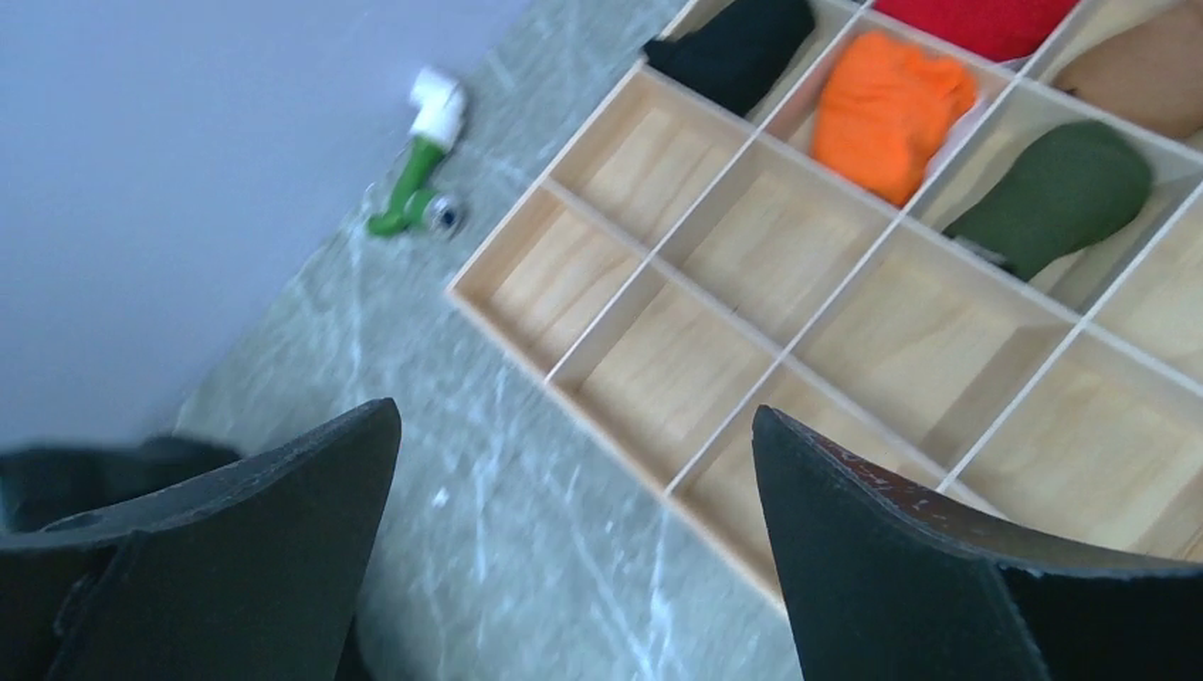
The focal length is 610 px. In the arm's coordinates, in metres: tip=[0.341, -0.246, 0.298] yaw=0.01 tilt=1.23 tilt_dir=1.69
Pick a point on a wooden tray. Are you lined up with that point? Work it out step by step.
Wooden tray: at (908, 344)
Where the gripper would land if lowered vertically: (723, 501)
Offset right in the picture ≈ 0.125 m
Offset up in the picture ≈ 0.095 m
Picture right, in the arm's axes = (cos(yaw), sin(yaw)) = (cos(0.01), sin(0.01)) = (1.000, 0.010)
Picture up, in the arm's axes = (-sin(yaw), cos(yaw)) = (-0.010, 1.000)
Move = offset right × picture right + offset up × picture up = 0.125 × (1.000, 0.010) + 0.095 × (-0.010, 1.000) = (0.124, 0.096) m
New position = tip + move = (0.341, -0.246) + (0.124, 0.096) = (0.465, -0.150) m
Length of the move = √(0.124² + 0.096²) = 0.157 m
Lined up (within 0.02 m)? 0.157 ≥ 0.02, so no
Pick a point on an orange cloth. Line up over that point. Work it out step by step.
Orange cloth: at (900, 92)
Where the gripper would land if lowered vertically: (723, 501)
Offset right in the picture ≈ 0.134 m
Offset up in the picture ≈ 0.246 m
Picture right, in the arm's axes = (cos(yaw), sin(yaw)) = (cos(0.01), sin(0.01)) = (1.000, 0.010)
Picture up, in the arm's axes = (-sin(yaw), cos(yaw)) = (-0.010, 1.000)
Move = offset right × picture right + offset up × picture up = 0.134 × (1.000, 0.010) + 0.246 × (-0.010, 1.000) = (0.132, 0.247) m
New position = tip + move = (0.341, -0.246) + (0.132, 0.247) = (0.473, 0.001) m
Length of the move = √(0.132² + 0.247²) = 0.280 m
Lined up before the move (within 0.02 m)? 0.280 ≥ 0.02, so no
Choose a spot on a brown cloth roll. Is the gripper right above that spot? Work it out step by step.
Brown cloth roll: at (1138, 74)
Where the gripper would land if lowered vertically: (723, 501)
Offset right in the picture ≈ 0.257 m
Offset up in the picture ≈ 0.229 m
Picture right, in the arm's axes = (cos(yaw), sin(yaw)) = (cos(0.01), sin(0.01)) = (1.000, 0.010)
Picture up, in the arm's axes = (-sin(yaw), cos(yaw)) = (-0.010, 1.000)
Move = offset right × picture right + offset up × picture up = 0.257 × (1.000, 0.010) + 0.229 × (-0.010, 1.000) = (0.255, 0.232) m
New position = tip + move = (0.341, -0.246) + (0.255, 0.232) = (0.596, -0.014) m
Length of the move = √(0.255² + 0.232²) = 0.345 m
Lined up (within 0.02 m)? 0.345 ≥ 0.02, so no
